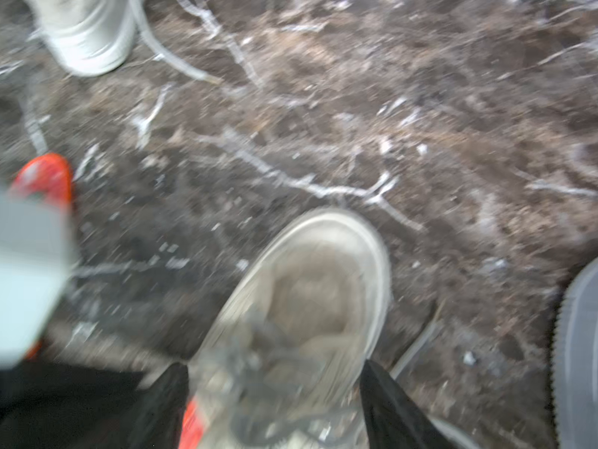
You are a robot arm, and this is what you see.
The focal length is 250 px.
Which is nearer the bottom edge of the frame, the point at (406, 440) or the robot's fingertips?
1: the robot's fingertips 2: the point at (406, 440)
2
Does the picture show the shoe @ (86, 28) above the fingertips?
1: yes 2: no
1
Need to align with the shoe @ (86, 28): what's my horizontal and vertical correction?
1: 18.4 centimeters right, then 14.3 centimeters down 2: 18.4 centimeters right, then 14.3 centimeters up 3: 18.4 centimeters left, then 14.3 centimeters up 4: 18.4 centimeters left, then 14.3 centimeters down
3
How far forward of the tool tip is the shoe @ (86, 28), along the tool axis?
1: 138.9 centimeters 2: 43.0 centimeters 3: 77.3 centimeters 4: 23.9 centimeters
4
